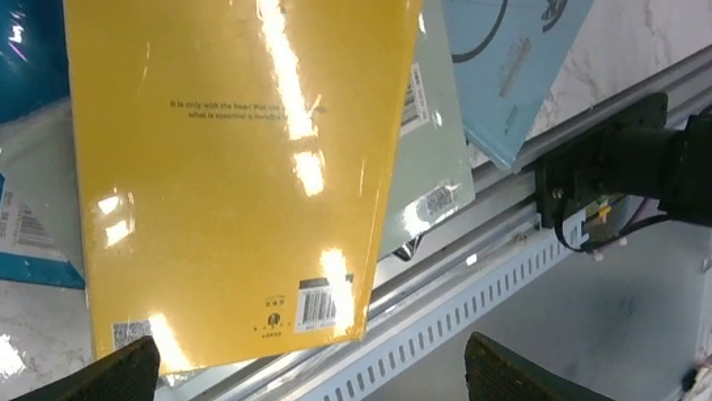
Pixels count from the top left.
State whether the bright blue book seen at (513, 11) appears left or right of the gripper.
right

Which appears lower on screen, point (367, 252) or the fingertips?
the fingertips

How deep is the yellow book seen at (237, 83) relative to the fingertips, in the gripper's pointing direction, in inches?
approximately 4.4 inches

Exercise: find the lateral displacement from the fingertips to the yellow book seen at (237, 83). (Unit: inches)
left 1.1 inches

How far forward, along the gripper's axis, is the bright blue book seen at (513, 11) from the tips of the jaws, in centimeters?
approximately 27.3 centimeters

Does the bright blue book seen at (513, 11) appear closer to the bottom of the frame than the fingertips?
no

